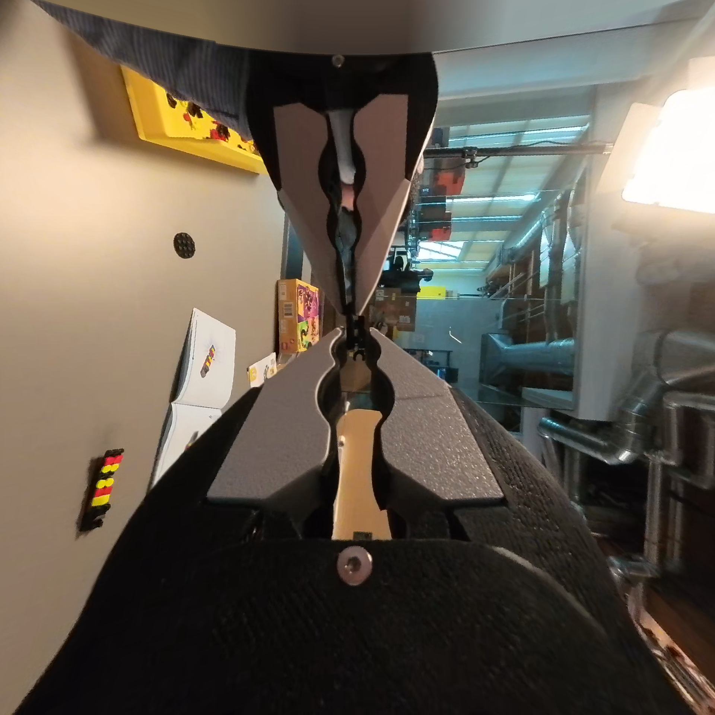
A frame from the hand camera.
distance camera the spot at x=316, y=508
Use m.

From where the picture was taken, the spot at x=316, y=508 is about 0.07 m away.

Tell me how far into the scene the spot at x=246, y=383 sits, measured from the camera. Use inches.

The spot at x=246, y=383 appears at a camera distance of 22 in.

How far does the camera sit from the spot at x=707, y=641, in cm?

In this image, the depth of the spot at x=707, y=641 is roughly 189 cm.

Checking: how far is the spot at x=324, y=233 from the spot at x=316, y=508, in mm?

The Euclidean distance from the spot at x=324, y=233 to the spot at x=316, y=508 measures 111 mm.

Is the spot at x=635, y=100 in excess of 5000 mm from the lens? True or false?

False

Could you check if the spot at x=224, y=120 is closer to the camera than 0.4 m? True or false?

True

